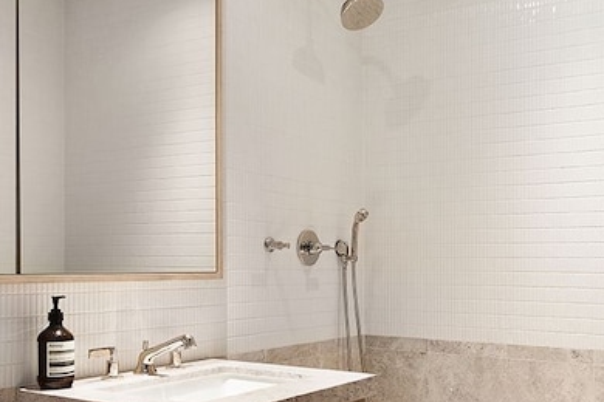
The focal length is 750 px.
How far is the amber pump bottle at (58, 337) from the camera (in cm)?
175.0
